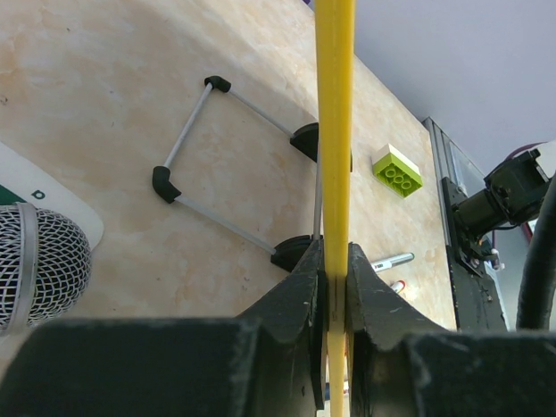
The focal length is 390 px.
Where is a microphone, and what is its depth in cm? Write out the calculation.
Location: (20, 246)
Edge pixels: (20, 203), (20, 330)
Apparent size = 330 - 203 = 127 px
True size ≈ 4.6 cm
Distance from the camera = focal length × true size / apparent size = 390 × 4.6 / 127 = 14.1 cm
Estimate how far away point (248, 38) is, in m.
0.45
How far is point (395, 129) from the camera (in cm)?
65.8
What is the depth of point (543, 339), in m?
0.03
